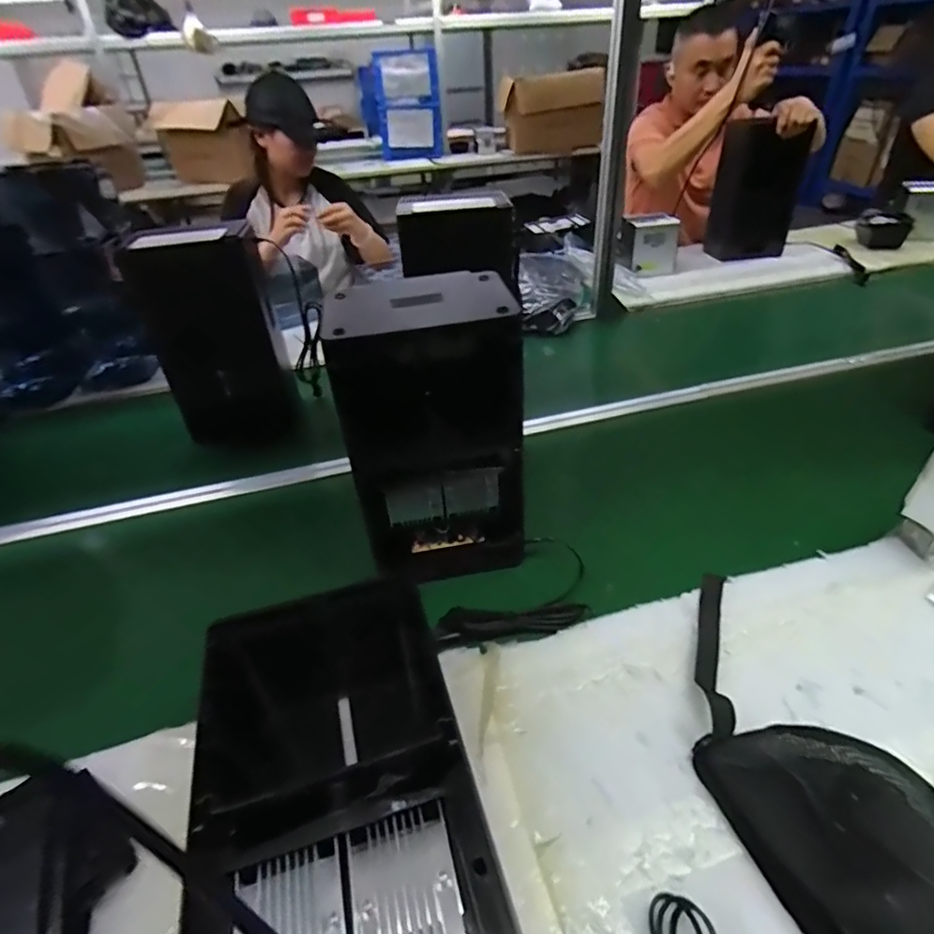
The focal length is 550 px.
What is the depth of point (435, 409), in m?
0.606
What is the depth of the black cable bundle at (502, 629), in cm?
65.3
